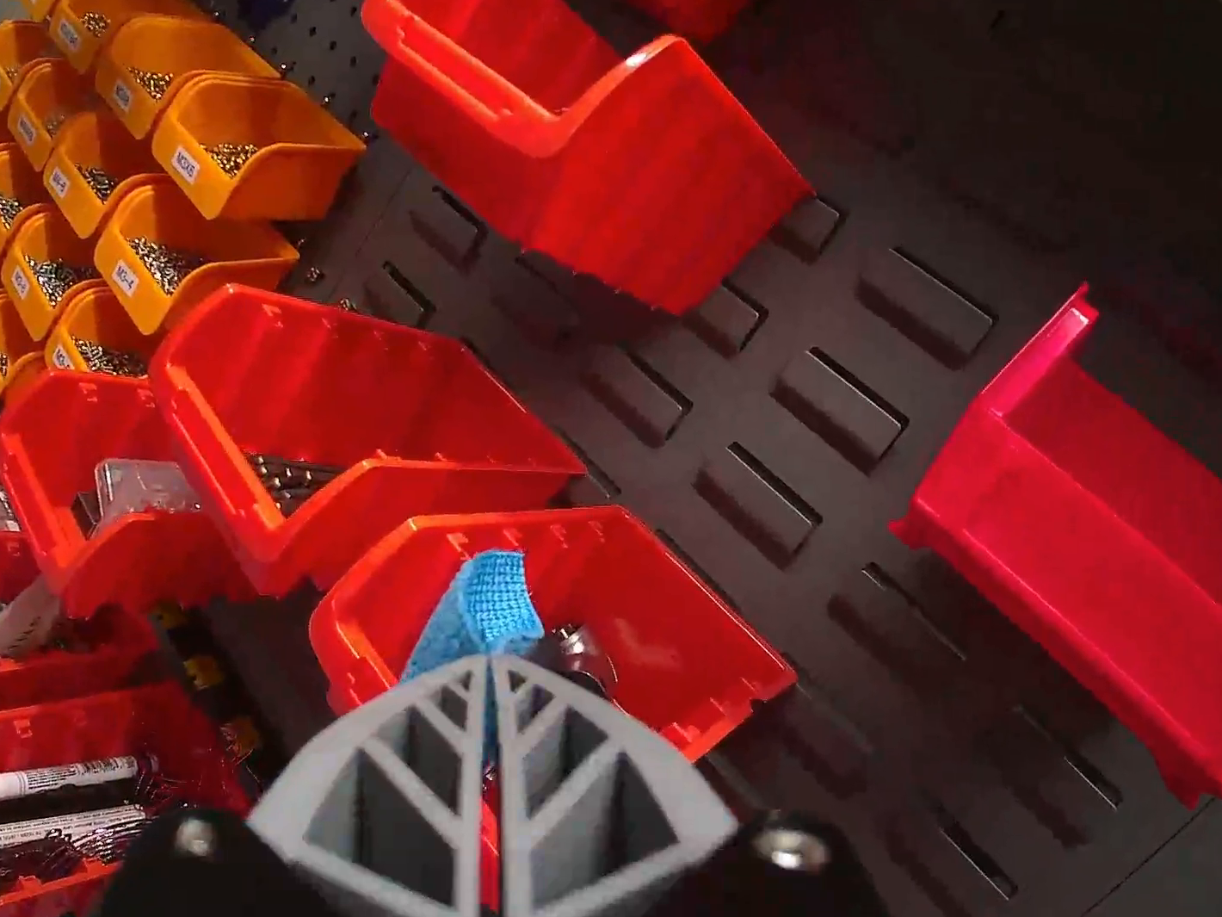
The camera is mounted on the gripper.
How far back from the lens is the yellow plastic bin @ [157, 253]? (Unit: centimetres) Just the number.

50.4

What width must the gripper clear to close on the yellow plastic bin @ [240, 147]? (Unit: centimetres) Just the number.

11.0

